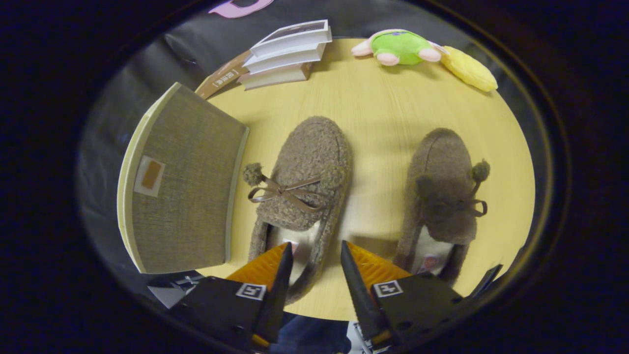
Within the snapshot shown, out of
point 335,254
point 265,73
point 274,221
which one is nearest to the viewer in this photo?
point 274,221

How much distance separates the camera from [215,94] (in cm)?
35.7

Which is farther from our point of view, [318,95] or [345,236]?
[318,95]

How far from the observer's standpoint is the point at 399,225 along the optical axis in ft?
0.572

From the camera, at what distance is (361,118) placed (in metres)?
0.222

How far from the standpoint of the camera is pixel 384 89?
0.229 m

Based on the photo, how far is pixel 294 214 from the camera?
14.1 centimetres

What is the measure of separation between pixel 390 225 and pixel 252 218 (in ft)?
0.639

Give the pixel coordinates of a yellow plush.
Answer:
(469, 69)

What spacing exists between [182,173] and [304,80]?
302 millimetres

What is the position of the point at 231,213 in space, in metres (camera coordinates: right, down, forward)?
(-0.147, 0.057, 0.238)

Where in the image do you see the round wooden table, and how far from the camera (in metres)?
(383, 118), 0.215 metres

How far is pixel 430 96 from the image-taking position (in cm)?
20.5

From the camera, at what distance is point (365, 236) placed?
180 mm

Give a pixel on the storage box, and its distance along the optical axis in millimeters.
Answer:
(184, 182), 152 millimeters

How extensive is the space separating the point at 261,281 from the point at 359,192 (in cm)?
15.8

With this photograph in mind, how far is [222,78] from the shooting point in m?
0.278

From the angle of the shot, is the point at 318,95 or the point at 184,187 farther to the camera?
the point at 318,95

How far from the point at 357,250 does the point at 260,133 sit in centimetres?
25.5

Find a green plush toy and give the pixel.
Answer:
(400, 46)

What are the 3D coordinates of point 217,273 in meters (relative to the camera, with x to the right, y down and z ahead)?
(-0.197, 0.202, 0.218)
